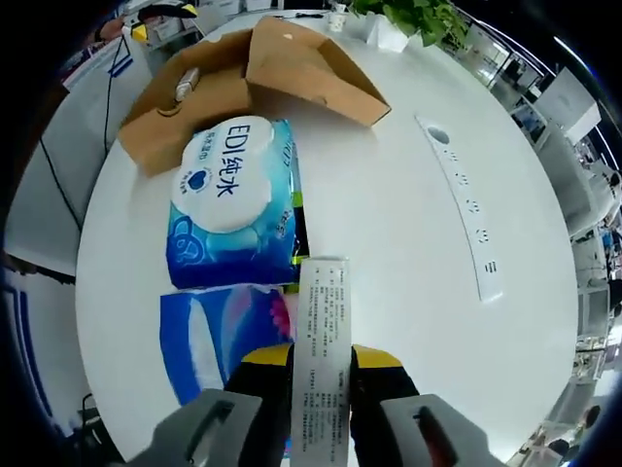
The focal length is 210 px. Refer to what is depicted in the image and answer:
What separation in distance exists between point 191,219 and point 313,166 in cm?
13.7

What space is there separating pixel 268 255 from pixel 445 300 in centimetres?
17.6

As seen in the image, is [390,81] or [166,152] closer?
[166,152]

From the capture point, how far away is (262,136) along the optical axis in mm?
134

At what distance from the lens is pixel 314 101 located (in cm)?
16.4

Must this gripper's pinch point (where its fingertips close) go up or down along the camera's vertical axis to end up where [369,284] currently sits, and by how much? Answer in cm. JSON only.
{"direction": "up", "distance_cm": 2.5}

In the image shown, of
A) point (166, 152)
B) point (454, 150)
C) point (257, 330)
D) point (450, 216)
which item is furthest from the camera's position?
point (454, 150)

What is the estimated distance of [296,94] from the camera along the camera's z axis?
152mm

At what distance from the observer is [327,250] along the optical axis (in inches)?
7.10

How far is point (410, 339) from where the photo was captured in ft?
0.542

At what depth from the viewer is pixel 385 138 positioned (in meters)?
0.229

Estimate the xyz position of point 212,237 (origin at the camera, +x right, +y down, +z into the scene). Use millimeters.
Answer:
(-66, -8, 112)

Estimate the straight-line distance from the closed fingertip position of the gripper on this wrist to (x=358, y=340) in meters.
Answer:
0.045

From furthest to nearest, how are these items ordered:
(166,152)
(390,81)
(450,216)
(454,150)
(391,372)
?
(390,81), (454,150), (450,216), (166,152), (391,372)

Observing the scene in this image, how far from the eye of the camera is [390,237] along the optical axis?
0.190 meters

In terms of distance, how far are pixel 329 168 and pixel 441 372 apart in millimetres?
245

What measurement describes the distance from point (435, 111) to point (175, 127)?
408 millimetres

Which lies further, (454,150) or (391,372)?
(454,150)

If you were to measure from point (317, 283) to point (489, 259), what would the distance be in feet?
0.781

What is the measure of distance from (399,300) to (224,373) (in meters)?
0.153

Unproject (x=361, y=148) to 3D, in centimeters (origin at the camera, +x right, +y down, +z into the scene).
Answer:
(4.7, -12.1, 21.8)

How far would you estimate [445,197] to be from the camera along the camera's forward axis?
0.213 metres

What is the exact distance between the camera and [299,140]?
21.2cm

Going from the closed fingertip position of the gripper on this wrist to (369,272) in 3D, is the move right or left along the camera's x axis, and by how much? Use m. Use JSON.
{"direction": "right", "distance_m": 0.032}

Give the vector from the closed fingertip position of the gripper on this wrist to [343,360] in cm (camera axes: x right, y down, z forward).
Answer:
(-0.1, -0.4, -4.1)

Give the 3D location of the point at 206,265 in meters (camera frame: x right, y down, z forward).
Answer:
(-0.073, 0.009, 0.115)

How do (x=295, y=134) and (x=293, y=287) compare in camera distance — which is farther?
(x=295, y=134)
